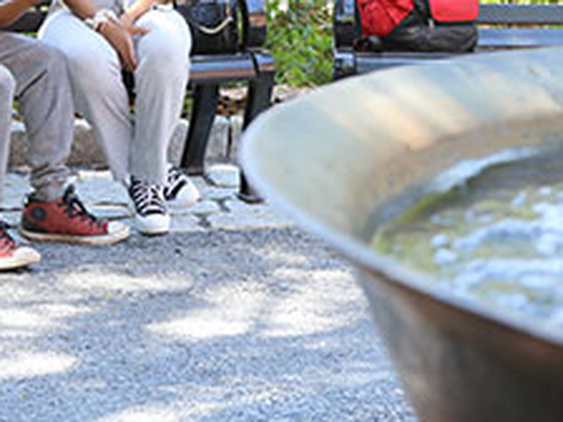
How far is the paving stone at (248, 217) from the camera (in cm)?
574.2
